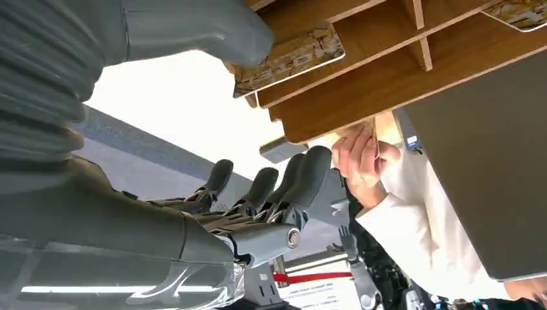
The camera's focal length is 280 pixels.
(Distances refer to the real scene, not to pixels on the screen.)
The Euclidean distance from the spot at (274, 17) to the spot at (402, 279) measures 85.0 inches.
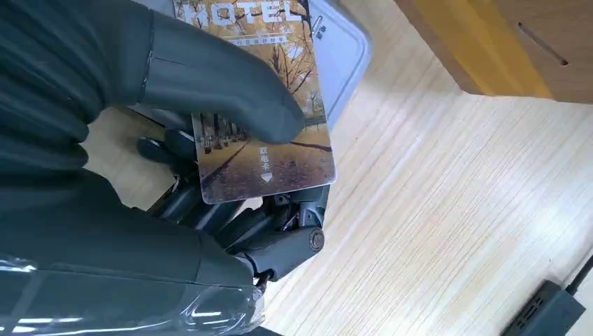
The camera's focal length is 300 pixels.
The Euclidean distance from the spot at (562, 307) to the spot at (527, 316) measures 1.2 inches.
